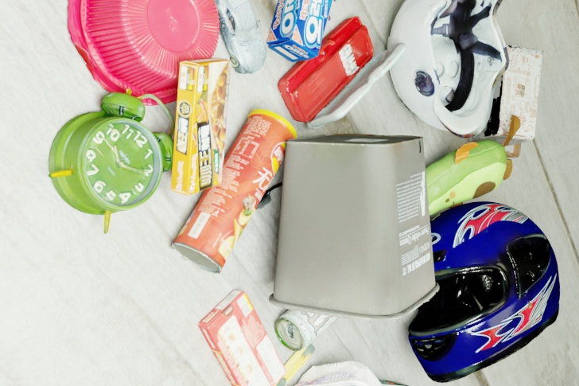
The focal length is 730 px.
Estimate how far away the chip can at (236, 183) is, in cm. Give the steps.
Opposite edges: (282, 117), (193, 262)
True size across the view ≈ 21.9 cm
Size in pixels = sqrt((282 - 193)^2 + (262 - 117)^2) = 170 px
Distance from the camera = focal length * true size / size in pixels = 730 * 21.9 / 170 = 94.0 cm
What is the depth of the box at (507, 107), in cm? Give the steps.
Opposite edges: (538, 49), (508, 156)
True size across the view ≈ 21.9 cm
Size in pixels = sqrt((538 - 508)^2 + (156 - 49)^2) = 111 px
Distance from the camera = focal length * true size / size in pixels = 730 * 21.9 / 111 = 144.0 cm
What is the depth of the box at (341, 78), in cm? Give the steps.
Opposite edges: (370, 36), (291, 115)
True size across the view ≈ 16.4 cm
Size in pixels = sqrt((370 - 291)^2 + (115 - 36)^2) = 112 px
Distance from the camera = focal length * true size / size in pixels = 730 * 16.4 / 112 = 106.9 cm
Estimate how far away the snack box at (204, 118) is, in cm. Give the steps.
Opposite edges: (204, 59), (196, 193)
True size across the view ≈ 15.6 cm
Size in pixels = sqrt((204 - 196)^2 + (193 - 59)^2) = 134 px
Distance from the camera = focal length * true size / size in pixels = 730 * 15.6 / 134 = 85.0 cm
